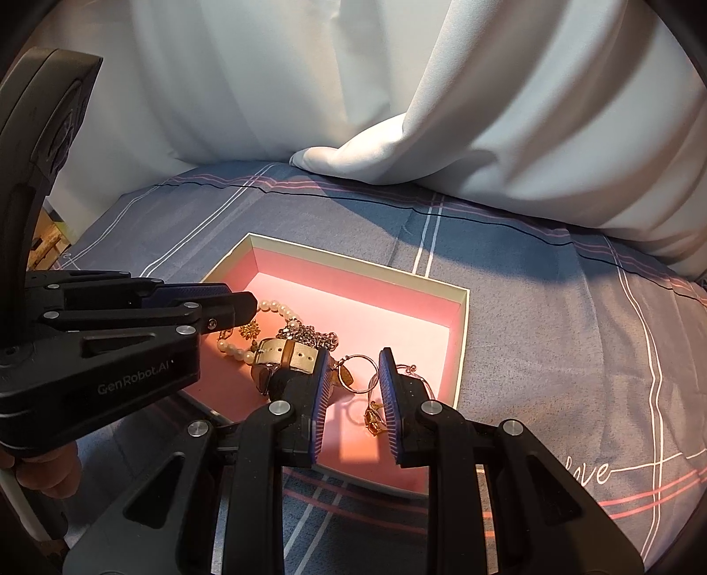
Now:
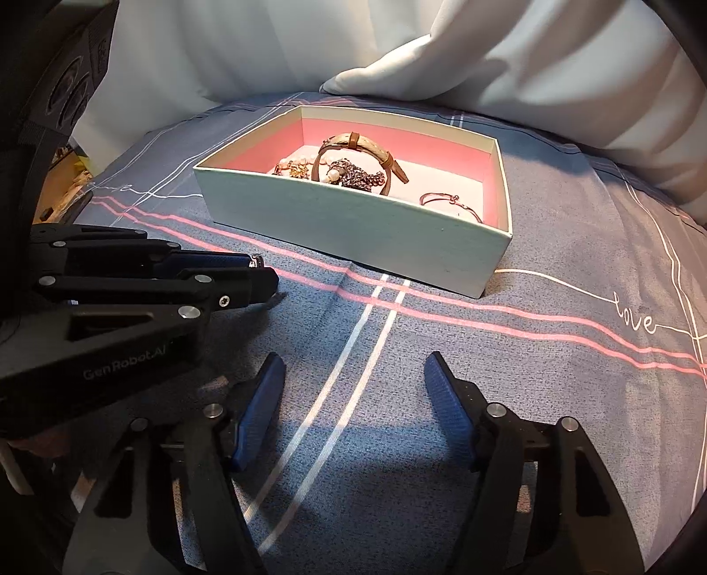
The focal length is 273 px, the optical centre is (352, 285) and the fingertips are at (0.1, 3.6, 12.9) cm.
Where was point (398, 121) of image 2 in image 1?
[361, 267]
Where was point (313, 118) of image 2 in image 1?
[263, 249]
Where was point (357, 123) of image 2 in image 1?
[315, 264]
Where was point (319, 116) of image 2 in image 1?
[272, 246]
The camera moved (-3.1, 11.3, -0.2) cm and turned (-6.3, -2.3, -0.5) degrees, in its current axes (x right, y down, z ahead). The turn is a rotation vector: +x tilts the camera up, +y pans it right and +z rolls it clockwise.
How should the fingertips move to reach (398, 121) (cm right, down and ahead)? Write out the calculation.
Match in image 1: (361, 267)
Lens distortion: too large to triangulate
Depth by eye ~ 21.9 cm
Right of the camera ~ 4.3 cm
Down from the camera ~ -15.4 cm
From the fingertips = (right, down, depth) - fingertips = (4.3, -15.4, 21.9) - (0.1, 3.6, 12.9) = (4.2, -19.0, 9.0) cm
Would the fingertips close on that exact spot? no
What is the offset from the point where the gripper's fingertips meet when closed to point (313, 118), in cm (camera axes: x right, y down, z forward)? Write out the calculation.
Match in image 1: (263, 249)
Lens distortion: too large to triangulate
Depth by eye ~ 24.5 cm
Right of the camera ~ -4.2 cm
Down from the camera ~ -17.6 cm
From the fingertips = (right, down, depth) - fingertips = (-4.2, -17.6, 24.5) - (0.1, 3.6, 12.9) = (-4.3, -21.2, 11.6) cm
Would the fingertips close on that exact spot? no
